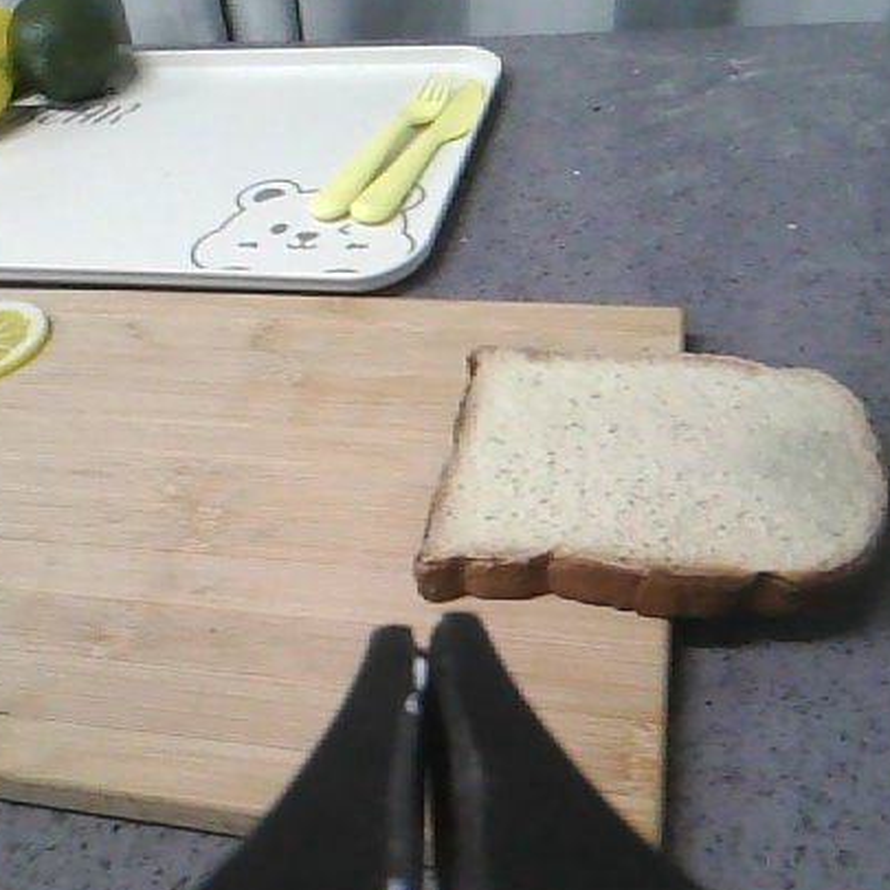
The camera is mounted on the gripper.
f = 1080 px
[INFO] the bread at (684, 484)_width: 13.5 centimeters
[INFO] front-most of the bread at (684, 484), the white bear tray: The bread
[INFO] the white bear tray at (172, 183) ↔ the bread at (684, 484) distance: 38.0 centimeters
